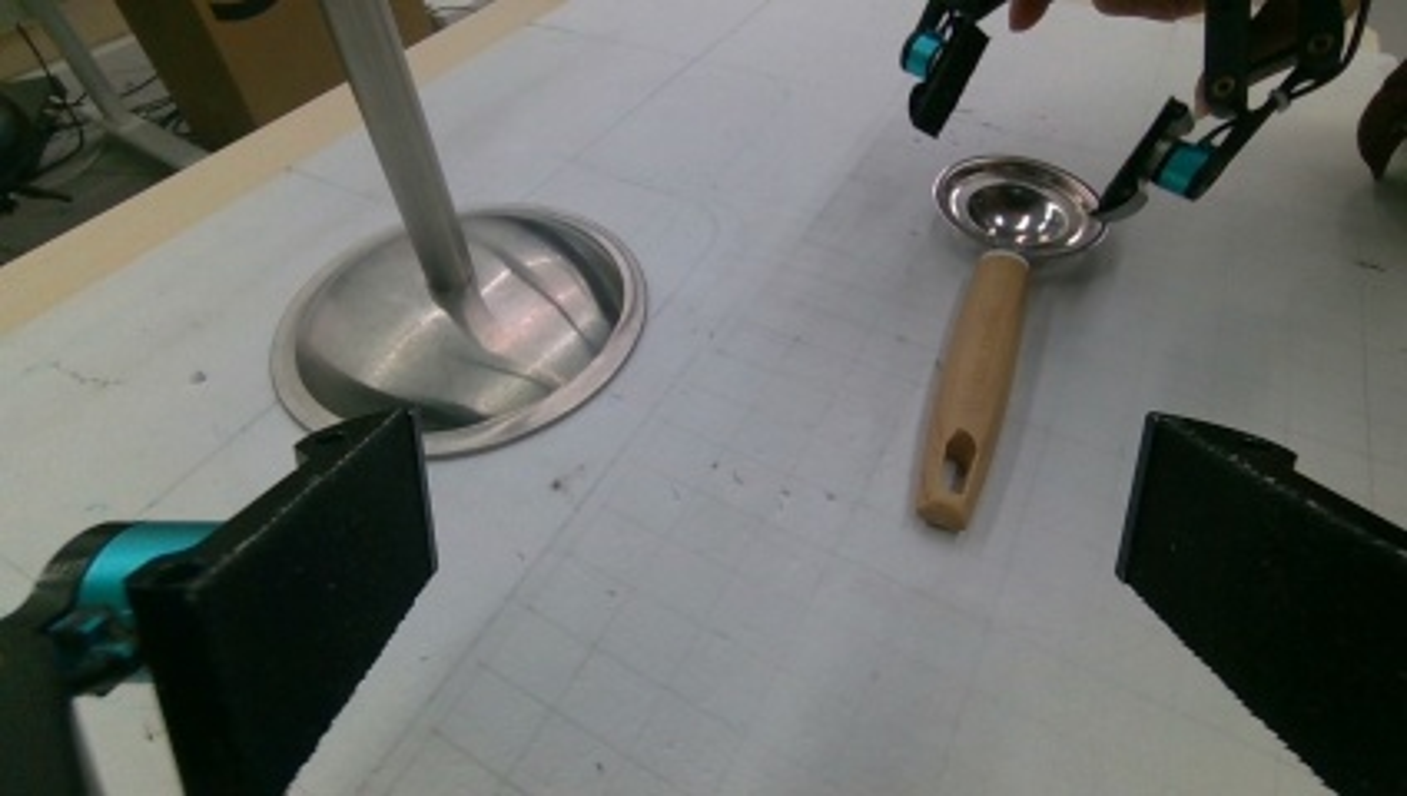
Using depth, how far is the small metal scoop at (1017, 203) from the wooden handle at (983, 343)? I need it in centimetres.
10.7 cm

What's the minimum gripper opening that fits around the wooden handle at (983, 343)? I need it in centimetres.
2.2 cm

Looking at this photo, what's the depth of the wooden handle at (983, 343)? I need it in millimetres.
259 mm

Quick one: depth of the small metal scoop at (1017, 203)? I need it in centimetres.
32.8 cm

